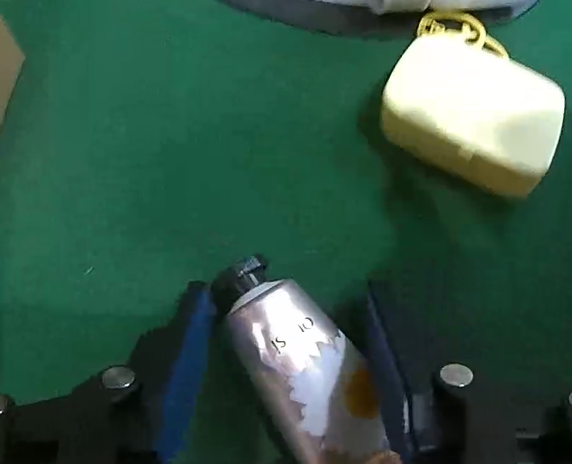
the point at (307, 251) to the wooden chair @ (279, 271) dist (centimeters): can't see any wooden chair
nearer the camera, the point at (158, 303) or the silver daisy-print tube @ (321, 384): silver daisy-print tube @ (321, 384)
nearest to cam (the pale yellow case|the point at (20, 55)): pale yellow case
